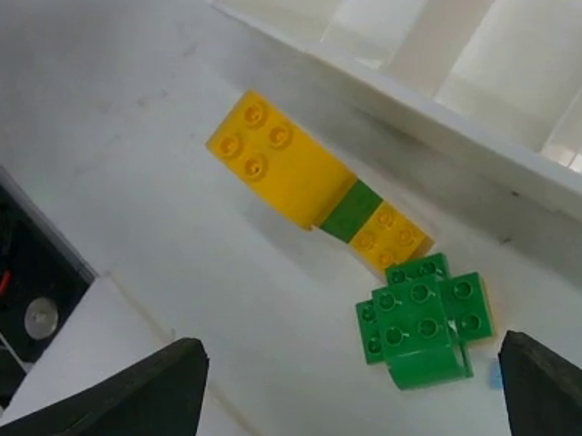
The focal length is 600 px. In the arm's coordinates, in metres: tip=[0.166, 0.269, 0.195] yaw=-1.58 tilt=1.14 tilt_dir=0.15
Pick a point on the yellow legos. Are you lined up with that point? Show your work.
Yellow legos: at (268, 155)
Where the gripper would land if lowered straight down: (464, 378)
Error right in the image: about -0.059 m
Error up in the image: about 0.084 m
Image right, in the arm's axes = (cos(yaw), sin(yaw)) = (cos(-1.58), sin(-1.58)) = (-0.009, -1.000)
Image up, in the arm's axes = (-sin(yaw), cos(yaw)) = (1.000, -0.009)
Move = error right * image right + error up * image up = -0.059 * (-0.009, -1.000) + 0.084 * (1.000, -0.009) = (0.085, 0.058) m
New position = tip + move = (0.166, 0.269) + (0.085, 0.058) = (0.251, 0.327) m
Distance to move = sqrt(0.085^2 + 0.058^2) = 0.103 m
Lined up (within 0.02 m)? 0.103 >= 0.02, so no
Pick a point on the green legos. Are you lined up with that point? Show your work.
Green legos: at (418, 320)
Where the gripper would land if lowered straight down: (464, 378)
Error right in the image: about -0.015 m
Error up in the image: about 0.024 m
Image right, in the arm's axes = (cos(yaw), sin(yaw)) = (cos(-1.58), sin(-1.58)) = (-0.009, -1.000)
Image up, in the arm's axes = (-sin(yaw), cos(yaw)) = (1.000, -0.009)
Move = error right * image right + error up * image up = -0.015 * (-0.009, -1.000) + 0.024 * (1.000, -0.009) = (0.024, 0.015) m
New position = tip + move = (0.166, 0.269) + (0.024, 0.015) = (0.190, 0.284) m
Distance to move = sqrt(0.024^2 + 0.015^2) = 0.028 m
Lined up (within 0.02 m)? 0.028 >= 0.02, so no
